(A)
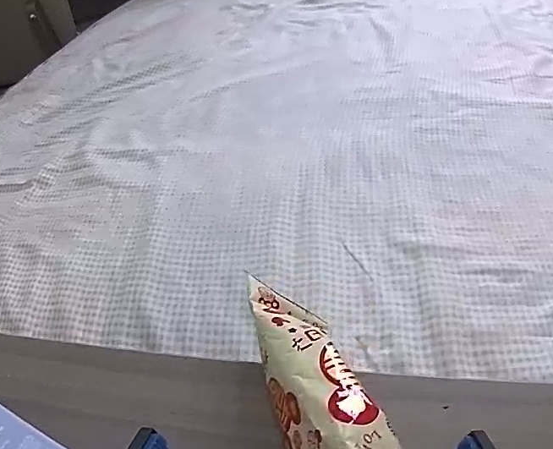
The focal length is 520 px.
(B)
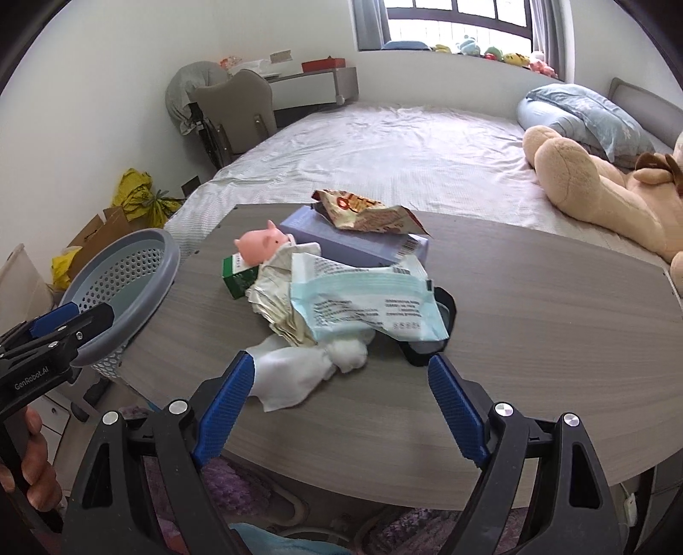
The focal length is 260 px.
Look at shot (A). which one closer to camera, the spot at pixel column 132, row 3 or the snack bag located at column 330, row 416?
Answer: snack bag located at column 330, row 416
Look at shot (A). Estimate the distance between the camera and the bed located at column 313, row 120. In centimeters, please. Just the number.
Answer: 56.6
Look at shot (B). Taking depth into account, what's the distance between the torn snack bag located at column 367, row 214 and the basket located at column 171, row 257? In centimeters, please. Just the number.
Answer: 26.0
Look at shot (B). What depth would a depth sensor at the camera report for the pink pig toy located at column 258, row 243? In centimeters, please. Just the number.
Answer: 21.9
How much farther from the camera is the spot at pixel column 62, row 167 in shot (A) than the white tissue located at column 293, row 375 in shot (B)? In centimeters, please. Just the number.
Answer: 41.3
